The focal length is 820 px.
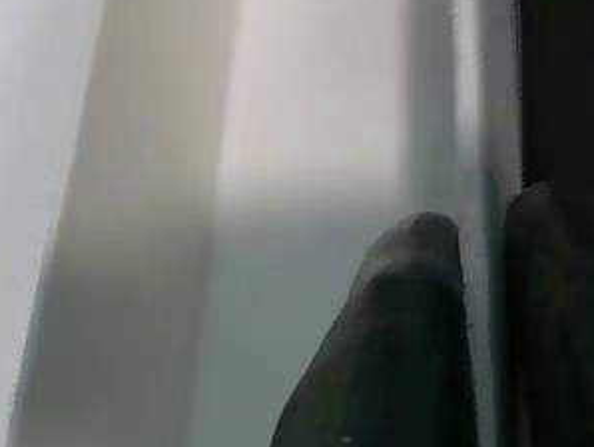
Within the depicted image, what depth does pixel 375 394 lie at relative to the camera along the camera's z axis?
66 mm

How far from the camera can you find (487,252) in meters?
0.086

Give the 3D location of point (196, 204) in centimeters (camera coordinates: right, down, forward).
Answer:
(-1.8, -0.4, 15.7)

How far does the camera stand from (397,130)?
14.4 cm

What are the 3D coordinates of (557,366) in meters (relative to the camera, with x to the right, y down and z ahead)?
(0.022, 0.012, 0.068)

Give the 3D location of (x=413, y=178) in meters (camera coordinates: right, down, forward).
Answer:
(0.020, -0.008, 0.139)

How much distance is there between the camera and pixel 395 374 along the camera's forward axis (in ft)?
0.219

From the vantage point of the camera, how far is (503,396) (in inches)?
3.15

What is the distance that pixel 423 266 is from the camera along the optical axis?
0.255ft

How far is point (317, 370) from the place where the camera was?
0.074 metres

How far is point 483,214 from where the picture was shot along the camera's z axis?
9.2 centimetres

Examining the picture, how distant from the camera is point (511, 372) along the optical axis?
0.081 meters
